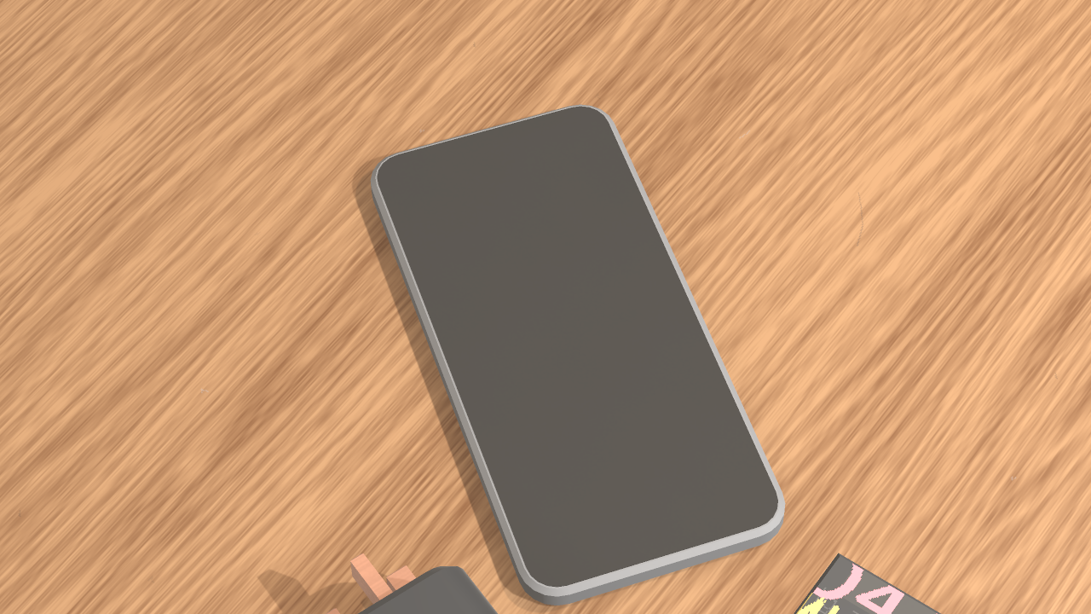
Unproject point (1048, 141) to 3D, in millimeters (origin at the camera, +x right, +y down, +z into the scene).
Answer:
(150, -49, 808)

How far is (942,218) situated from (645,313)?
96 mm

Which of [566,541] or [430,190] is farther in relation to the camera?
[430,190]

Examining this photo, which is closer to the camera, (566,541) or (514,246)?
(566,541)

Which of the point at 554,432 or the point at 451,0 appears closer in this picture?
the point at 554,432

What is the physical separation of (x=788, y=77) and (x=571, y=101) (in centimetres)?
6.6

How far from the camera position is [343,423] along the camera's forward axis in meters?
0.753

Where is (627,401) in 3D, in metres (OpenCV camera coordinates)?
(0.023, 0.026, 0.747)

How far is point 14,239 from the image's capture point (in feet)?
2.590

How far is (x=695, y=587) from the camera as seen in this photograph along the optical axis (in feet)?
2.375

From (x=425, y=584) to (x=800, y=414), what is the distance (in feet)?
0.423

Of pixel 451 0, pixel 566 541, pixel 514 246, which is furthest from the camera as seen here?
pixel 451 0

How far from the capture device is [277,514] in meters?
0.737

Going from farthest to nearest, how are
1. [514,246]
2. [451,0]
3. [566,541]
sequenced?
[451,0]
[514,246]
[566,541]

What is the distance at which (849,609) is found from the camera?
492 mm

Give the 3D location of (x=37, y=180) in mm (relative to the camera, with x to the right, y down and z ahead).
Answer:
(-150, -37, 802)

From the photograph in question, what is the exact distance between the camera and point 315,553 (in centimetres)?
73.0

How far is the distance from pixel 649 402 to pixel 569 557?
5.3 centimetres

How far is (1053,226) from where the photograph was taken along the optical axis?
79.1 centimetres

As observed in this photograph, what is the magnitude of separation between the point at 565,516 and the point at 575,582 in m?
0.020

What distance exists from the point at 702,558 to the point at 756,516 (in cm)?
1.8

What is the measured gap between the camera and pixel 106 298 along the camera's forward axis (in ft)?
2.551

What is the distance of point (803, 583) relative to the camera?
0.724 meters
